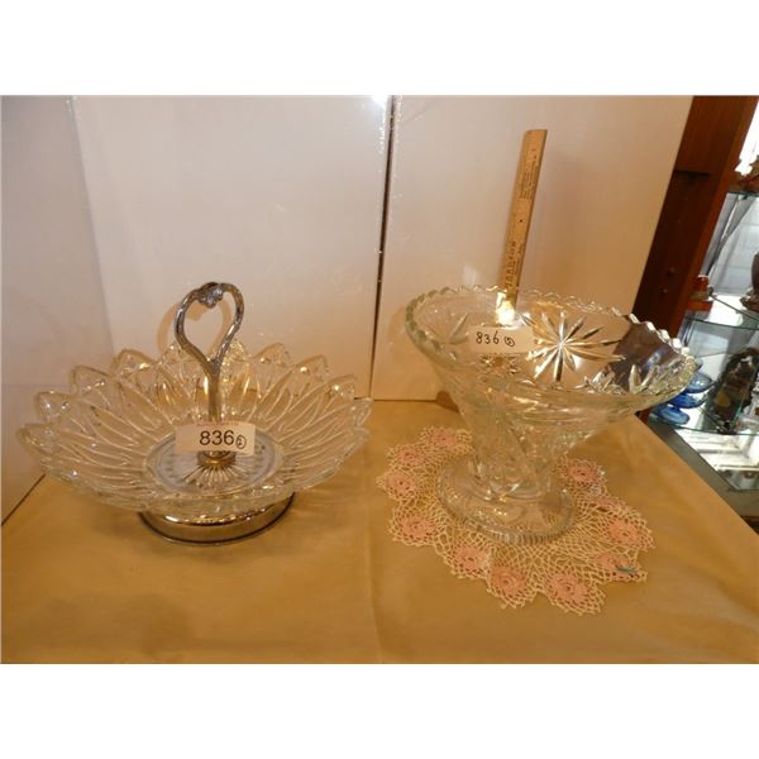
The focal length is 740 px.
[request] wondering how long the crochet doily is
Answer in inches.
[reply] That's around 9.1 inches.
[request] Longest side of the pedestal foot of compote — how long? Answer in inches.
[reply] 4.6 inches end to end.
[request] From where this photo was taken, how far away is the wooden ruler at column 521, row 208? Answer in inches.
[reply] Close to 28.3 inches.
